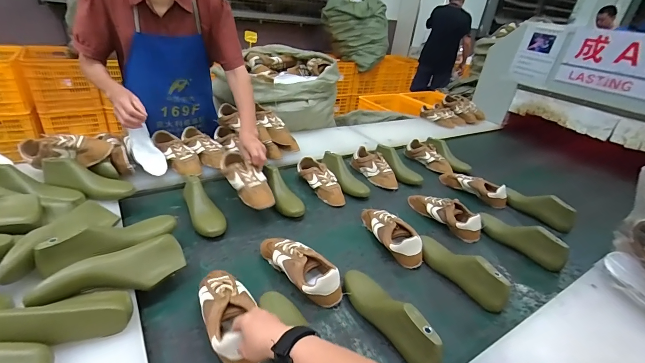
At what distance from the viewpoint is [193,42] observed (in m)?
1.075

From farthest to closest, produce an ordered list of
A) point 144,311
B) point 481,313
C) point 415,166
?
point 415,166
point 481,313
point 144,311

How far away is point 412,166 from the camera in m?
1.375

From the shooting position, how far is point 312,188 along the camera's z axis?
1.087 m

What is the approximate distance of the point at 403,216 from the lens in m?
1.058

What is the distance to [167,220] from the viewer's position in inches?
30.05

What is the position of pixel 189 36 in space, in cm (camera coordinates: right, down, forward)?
(-43.5, -47.5, 106.1)

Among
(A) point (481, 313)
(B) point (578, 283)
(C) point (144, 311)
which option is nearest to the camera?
(C) point (144, 311)

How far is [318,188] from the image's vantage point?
107.5 cm

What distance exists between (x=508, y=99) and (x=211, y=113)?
5.635 feet

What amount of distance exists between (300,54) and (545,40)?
129.1 centimetres

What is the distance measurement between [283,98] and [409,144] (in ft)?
1.972

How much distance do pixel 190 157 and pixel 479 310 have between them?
920 mm

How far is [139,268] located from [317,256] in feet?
1.181

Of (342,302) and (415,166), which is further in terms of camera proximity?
(415,166)

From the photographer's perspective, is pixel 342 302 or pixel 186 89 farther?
pixel 186 89

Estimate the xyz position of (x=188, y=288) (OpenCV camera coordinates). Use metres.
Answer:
(-0.289, 0.232, 0.701)

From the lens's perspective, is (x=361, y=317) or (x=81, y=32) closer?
(x=361, y=317)

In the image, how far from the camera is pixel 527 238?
911mm

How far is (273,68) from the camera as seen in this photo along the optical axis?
1.679 m

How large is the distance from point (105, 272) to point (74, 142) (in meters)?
0.477

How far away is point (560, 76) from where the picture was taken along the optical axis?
68.25 inches

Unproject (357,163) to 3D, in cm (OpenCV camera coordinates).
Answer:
(13.7, -7.0, 128.6)
